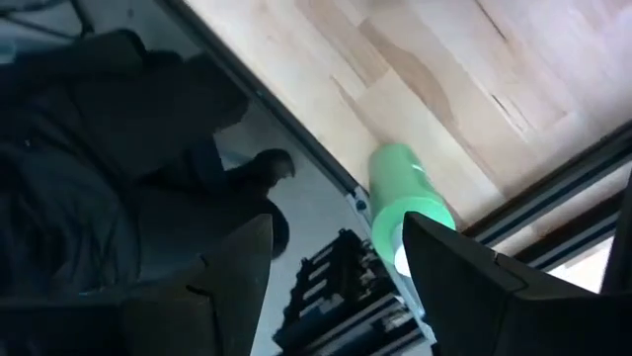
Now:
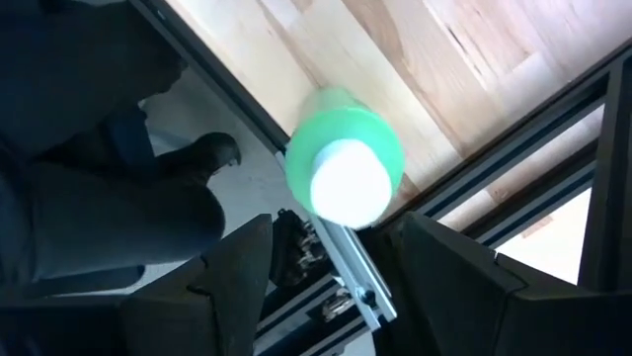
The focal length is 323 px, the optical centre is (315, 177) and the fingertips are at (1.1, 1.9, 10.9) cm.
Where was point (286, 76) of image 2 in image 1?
[356, 136]
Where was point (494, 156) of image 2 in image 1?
[537, 198]
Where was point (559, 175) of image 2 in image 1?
[600, 214]
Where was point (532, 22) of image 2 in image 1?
[569, 89]
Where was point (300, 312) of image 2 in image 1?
[365, 323]
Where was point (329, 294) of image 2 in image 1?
[390, 309]
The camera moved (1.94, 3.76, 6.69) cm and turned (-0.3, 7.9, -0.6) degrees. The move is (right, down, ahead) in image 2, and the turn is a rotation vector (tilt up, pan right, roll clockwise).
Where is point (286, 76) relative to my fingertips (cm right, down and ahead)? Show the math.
In image 1: (356, 136)
Lens distortion: small
Corrected for the turn = (356, 136) rotated by (0.3, -7.9, 0.6) degrees = (312, 135)
Disparity in y = 135 - 76 = 59 px
Pixels from centre = 135 - 177 = -42 px
Depth = (focal length · move down - pixels from centre · move ahead) / disparity = (323 · 3.76 - (-42) · 6.69) / 59 = (1214.48 - (-280.98)) / 59 = 1495.46 / 59 = 25.3 cm
Right of the camera = (x - centre x) · depth / focal length = (286 - 315) · 25.3 / 323 = -2.3 cm
Down from the camera = (y - centre y) · depth / focal length = (76 - 177) · 25.3 / 323 = -7.9 cm
From the fingertips = (right, down, depth) - fingertips = (-2.3, -7.9, 25.3) - (1.1, 1.9, 10.9) = (-3.4, -9.8, 14.4) cm
Between the fingers? no
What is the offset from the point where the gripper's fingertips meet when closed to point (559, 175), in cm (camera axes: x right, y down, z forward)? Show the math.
In image 1: (600, 214)
Lens distortion: small
Corrected for the turn = (600, 214) rotated by (0.3, -7.9, 0.6) degrees = (529, 211)
Disparity in y = 211 - 175 = 36 px
Pixels from centre = 211 - 177 = 34 px
Depth = (focal length · move down - pixels from centre · move ahead) / disparity = (323 · 3.76 - 34 · 6.69) / 36 = (1214.48 - 227.46) / 36 = 987.02 / 36 = 27.4 cm
Right of the camera ≈ 21.0 cm
Down from the camera ≈ -0.2 cm
From the fingertips = (right, down, depth) - fingertips = (21.0, -0.2, 27.4) - (1.1, 1.9, 10.9) = (19.9, -2.1, 16.5) cm
Between the fingers? no
